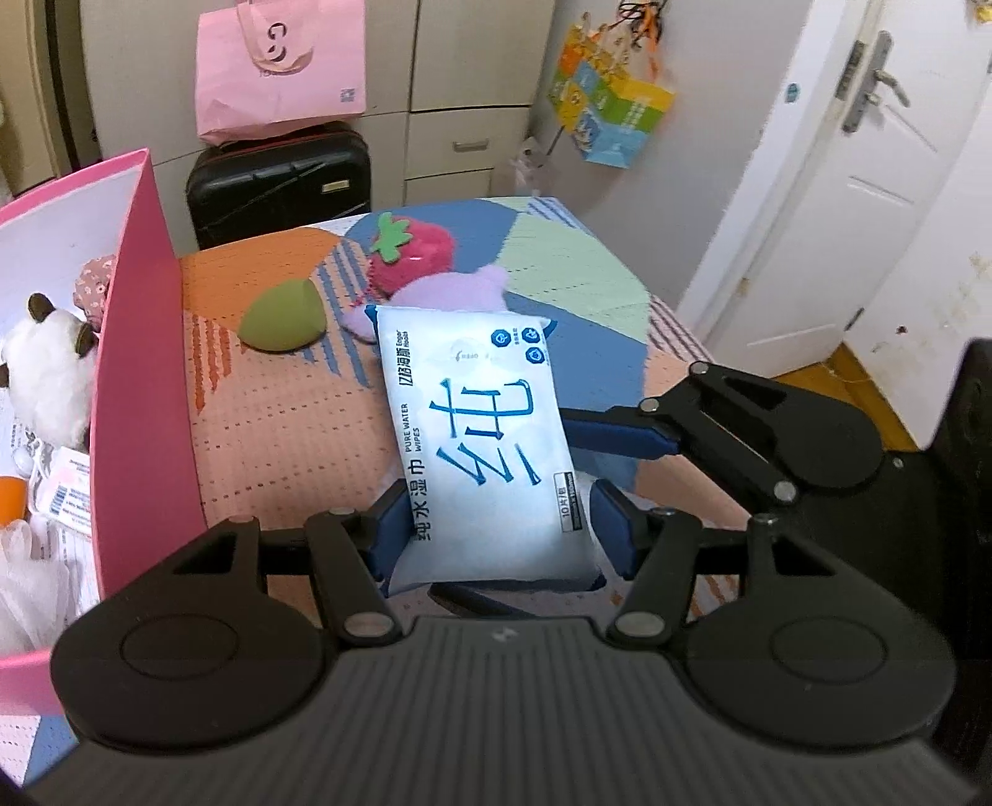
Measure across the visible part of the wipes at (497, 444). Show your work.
Physical size ≈ 5.9 cm
Edge pixels: (400, 453), (566, 439)
Size in pixels = √((566 - 400)² + (453 - 439)²) = 167 px
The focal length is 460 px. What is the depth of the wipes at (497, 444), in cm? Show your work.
Distance = focal length · physical size / size in pixels = 460 · 5.9 / 167 = 16.3 cm
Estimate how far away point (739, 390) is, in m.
0.16
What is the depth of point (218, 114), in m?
0.59
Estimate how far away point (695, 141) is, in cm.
68.7
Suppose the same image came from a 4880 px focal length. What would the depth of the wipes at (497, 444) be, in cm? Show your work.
Distance = focal length · physical size / size in pixels = 4880 · 5.9 / 167 = 172.4 cm
